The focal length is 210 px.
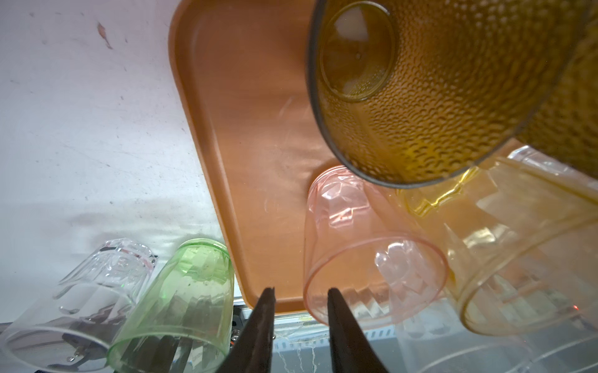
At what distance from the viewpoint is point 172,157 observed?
0.149 m

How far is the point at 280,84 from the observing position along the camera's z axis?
5.00 inches

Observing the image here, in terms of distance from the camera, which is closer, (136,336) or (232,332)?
(136,336)

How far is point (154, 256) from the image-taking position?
0.197 m

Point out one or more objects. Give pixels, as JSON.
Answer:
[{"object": "pink tumbler", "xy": [356, 238]}]

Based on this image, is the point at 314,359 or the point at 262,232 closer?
the point at 262,232

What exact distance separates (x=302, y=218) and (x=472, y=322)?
0.120 metres

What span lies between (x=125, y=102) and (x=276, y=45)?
0.322 feet

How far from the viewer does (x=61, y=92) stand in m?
0.123

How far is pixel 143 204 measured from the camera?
16.6 centimetres

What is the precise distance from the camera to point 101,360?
0.551ft

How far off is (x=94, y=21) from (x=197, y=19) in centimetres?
5.4

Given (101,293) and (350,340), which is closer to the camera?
(350,340)

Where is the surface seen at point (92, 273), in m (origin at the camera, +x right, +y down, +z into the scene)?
(-0.154, 0.062, 0.155)

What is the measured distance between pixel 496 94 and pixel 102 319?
0.253m

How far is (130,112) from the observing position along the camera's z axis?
0.132 metres

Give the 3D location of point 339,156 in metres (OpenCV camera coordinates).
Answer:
(0.012, -0.008, 0.066)

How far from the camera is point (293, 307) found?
0.796ft
